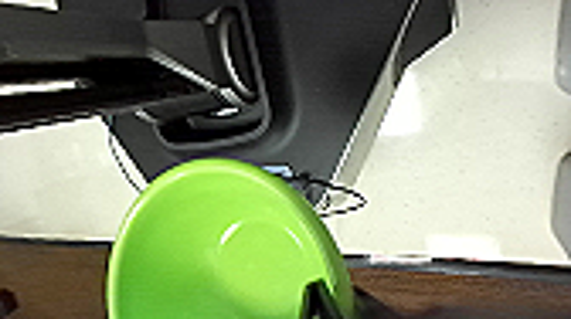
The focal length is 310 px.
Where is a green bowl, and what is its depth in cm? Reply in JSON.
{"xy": [222, 249], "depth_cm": 18.1}
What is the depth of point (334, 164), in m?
0.407
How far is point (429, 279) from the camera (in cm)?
74.8
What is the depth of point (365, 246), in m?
0.789
